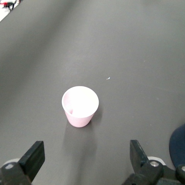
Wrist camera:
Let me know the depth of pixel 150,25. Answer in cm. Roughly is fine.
66
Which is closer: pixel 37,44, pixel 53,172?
pixel 53,172
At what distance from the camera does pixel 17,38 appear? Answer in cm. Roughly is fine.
52
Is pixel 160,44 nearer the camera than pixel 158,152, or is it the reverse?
pixel 158,152
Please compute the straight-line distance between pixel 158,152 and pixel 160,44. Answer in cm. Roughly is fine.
43
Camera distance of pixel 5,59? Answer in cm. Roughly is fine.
46
